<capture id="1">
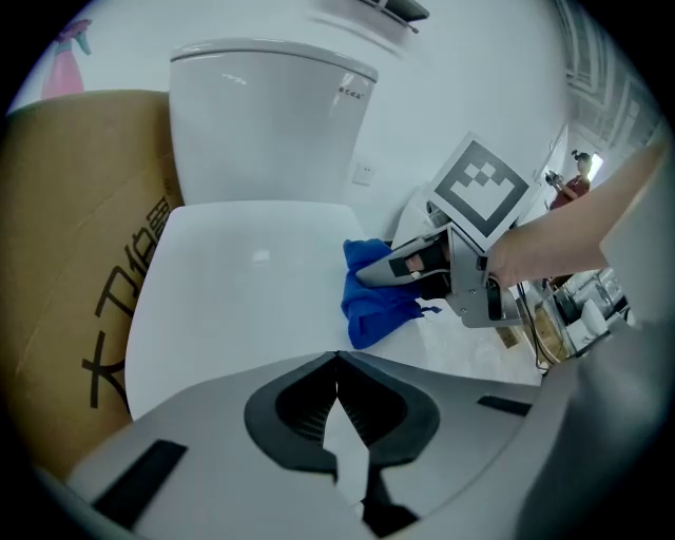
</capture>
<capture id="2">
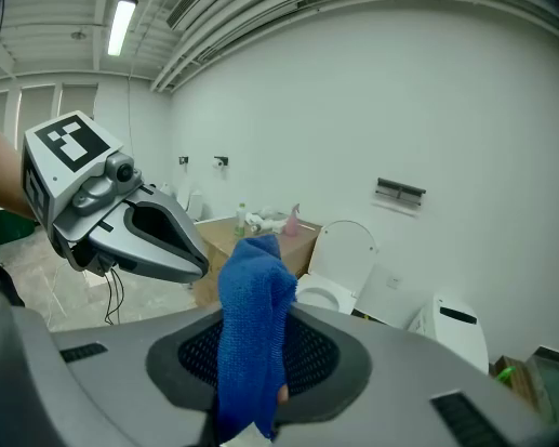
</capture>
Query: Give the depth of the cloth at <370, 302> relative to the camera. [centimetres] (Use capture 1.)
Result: About 17.0cm.
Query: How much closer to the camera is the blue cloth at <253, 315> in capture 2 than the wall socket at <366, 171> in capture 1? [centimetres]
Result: 51.3cm.
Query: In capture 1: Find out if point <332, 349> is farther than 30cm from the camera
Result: No.
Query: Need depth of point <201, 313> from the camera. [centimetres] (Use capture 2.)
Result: About 7.9cm.
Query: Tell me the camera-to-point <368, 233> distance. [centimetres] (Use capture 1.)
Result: About 87.0cm.
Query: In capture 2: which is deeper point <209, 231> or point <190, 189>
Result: Point <190, 189>.
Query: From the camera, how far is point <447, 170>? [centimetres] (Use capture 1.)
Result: About 8.9cm.
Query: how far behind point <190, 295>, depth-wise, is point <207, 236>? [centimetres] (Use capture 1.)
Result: About 5.1cm.
